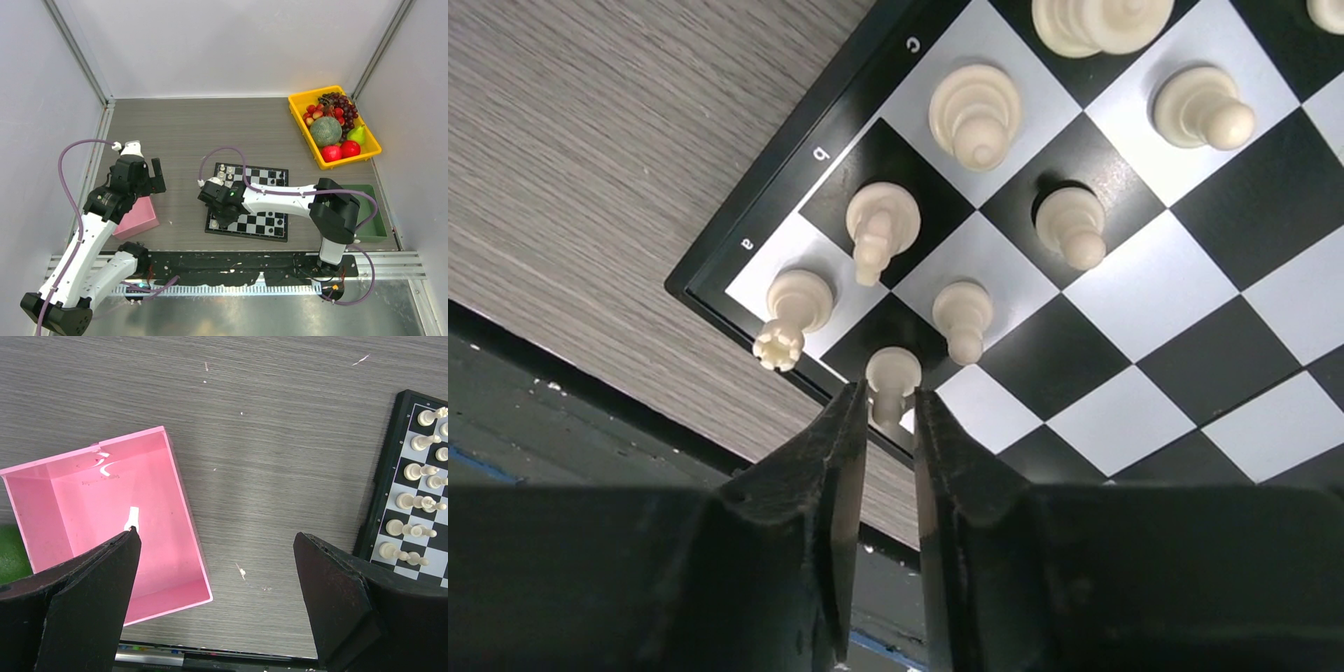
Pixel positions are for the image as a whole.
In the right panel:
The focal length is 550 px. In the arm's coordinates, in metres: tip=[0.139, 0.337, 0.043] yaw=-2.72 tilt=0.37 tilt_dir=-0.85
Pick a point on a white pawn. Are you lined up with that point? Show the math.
White pawn: at (895, 370)
Spot straight below the gripper: (888, 400)
Error right in the picture ≈ 0.000 m
Error up in the picture ≈ 0.005 m
Picture right, in the arm's axes = (cos(yaw), sin(yaw)) = (cos(-2.72), sin(-2.72)) = (-0.912, -0.409)
Picture up, in the arm's axes = (-sin(yaw), cos(yaw)) = (0.409, -0.912)
Move = error right × picture right + error up × picture up = 0.000 × (-0.912, -0.409) + 0.005 × (0.409, -0.912) = (0.002, -0.005) m
Goal = tip + move = (0.139, 0.337) + (0.002, -0.005) = (0.141, 0.332) m
Length of the move = √(0.002² + (-0.005)²) = 0.005 m
Lined up (within 0.02 m)? 0.005 < 0.02, so yes
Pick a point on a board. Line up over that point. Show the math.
Board: at (1120, 301)
Spot straight below the gripper: (888, 400)
Error right in the picture ≈ 0.058 m
Error up in the picture ≈ 0.028 m
Picture right, in the arm's axes = (cos(yaw), sin(yaw)) = (cos(-2.72), sin(-2.72)) = (-0.912, -0.409)
Picture up, in the arm's axes = (-sin(yaw), cos(yaw)) = (0.409, -0.912)
Move = error right × picture right + error up × picture up = 0.058 × (-0.912, -0.409) + 0.028 × (0.409, -0.912) = (-0.041, -0.049) m
Goal = tip + move = (0.139, 0.337) + (-0.041, -0.049) = (0.098, 0.288) m
Length of the move = √((-0.041)² + (-0.049)²) = 0.064 m
Already lined up (within 0.02 m)? 0.064 ≥ 0.02, so no
